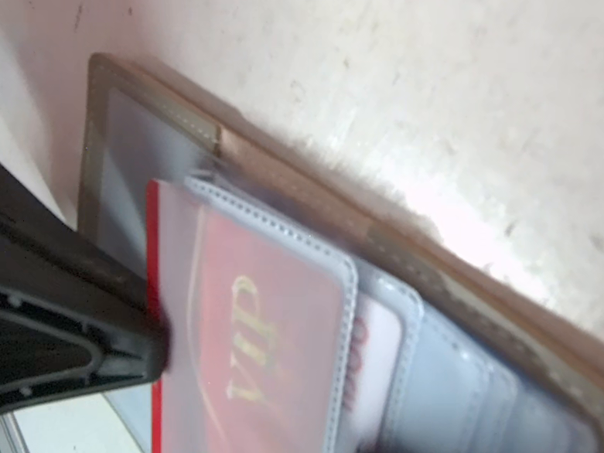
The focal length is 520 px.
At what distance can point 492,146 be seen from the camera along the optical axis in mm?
73

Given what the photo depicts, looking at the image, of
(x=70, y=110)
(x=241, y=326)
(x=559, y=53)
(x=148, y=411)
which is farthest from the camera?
(x=70, y=110)

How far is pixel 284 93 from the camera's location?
10.2cm

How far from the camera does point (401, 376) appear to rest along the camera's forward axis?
0.09 metres

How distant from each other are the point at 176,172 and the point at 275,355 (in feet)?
0.16

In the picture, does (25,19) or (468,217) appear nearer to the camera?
(468,217)

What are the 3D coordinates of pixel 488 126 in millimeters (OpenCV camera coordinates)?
(27, -14, 73)

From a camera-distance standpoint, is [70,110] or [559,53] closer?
[559,53]

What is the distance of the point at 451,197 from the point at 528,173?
1.3 cm

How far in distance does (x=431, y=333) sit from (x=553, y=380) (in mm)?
18

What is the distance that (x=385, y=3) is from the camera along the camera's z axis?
0.08m

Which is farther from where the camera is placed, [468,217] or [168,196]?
[168,196]

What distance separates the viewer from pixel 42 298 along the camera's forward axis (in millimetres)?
117

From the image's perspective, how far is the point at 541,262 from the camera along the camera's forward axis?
0.236ft

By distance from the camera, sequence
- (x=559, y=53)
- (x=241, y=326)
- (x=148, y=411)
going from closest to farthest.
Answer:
(x=559, y=53)
(x=241, y=326)
(x=148, y=411)

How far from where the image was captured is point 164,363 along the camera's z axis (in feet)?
0.43

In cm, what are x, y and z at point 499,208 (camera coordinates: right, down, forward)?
(3.0, -0.3, 7.5)

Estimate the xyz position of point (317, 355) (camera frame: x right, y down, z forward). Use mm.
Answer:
(3, 22, 96)

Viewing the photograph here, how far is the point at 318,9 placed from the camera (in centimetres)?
9.1

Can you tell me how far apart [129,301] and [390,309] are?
0.07 metres

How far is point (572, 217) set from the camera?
2.65 inches
